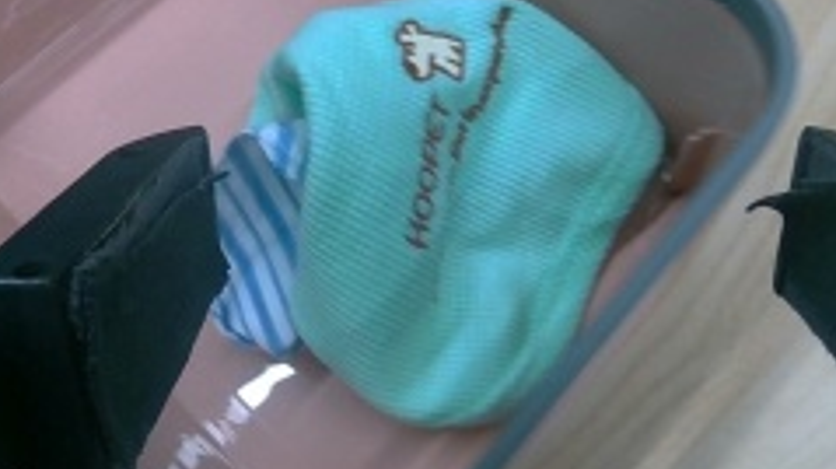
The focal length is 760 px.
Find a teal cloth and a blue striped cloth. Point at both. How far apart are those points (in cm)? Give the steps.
Teal cloth: at (484, 159), depth ≈ 24.3 cm
Blue striped cloth: at (260, 169), depth ≈ 21.3 cm
Gap in the image plane ≈ 6.4 cm
Depth gap = 24.3 - 21.3 = 3.0 cm
Distance = √(gap in the image plane² + depth gap²) = √(6.4² + 3.0²) = 7.1 cm
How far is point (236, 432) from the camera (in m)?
0.243
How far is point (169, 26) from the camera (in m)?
0.320
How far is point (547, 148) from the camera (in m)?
0.242
